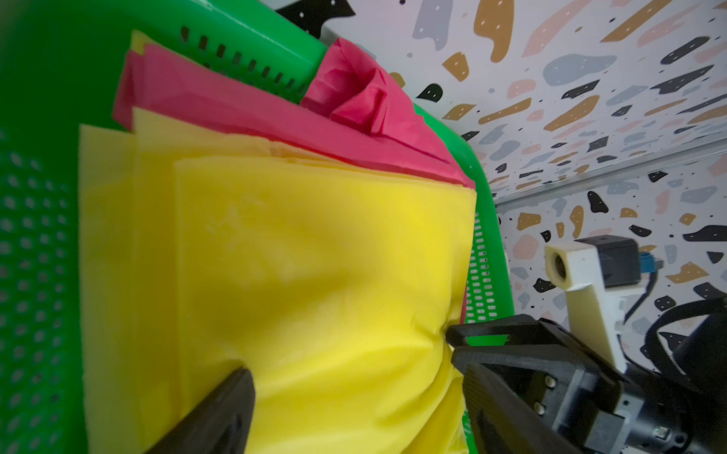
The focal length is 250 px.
Question: Compute the depth difference, the spot at pixel (x=605, y=135) minus the spot at pixel (x=509, y=87). Measure in cm.
Answer: 13.4 centimeters.

Question: How far is the spot at pixel (x=432, y=422) to the spot at pixel (x=605, y=135)? Measure in cm.
Answer: 43.5 centimeters.

Question: From where this photo was taken, how far away is the spot at pixel (x=292, y=164)? Measure in cm.
Answer: 11.0 centimeters.

Question: In terms of distance from the camera, by what margin does the spot at pixel (x=539, y=250) exceed the spot at pixel (x=82, y=61)? Measure in cm.
Answer: 50.2 centimeters.

